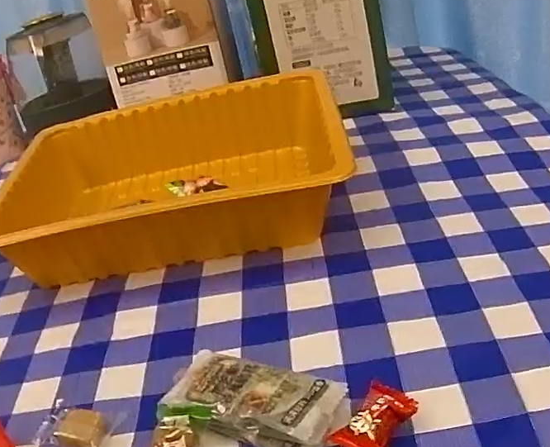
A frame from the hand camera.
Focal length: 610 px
please estimate depth for the small red candy at (373,429) Answer: 0.255 m
please estimate depth for the orange tray at (157,235) Answer: 0.411 m
please estimate depth for the spot at (75,248) Answer: 0.412 m
please estimate depth for the spot at (226,211) Answer: 0.400 m
please estimate depth for the spot at (54,416) Answer: 0.312 m
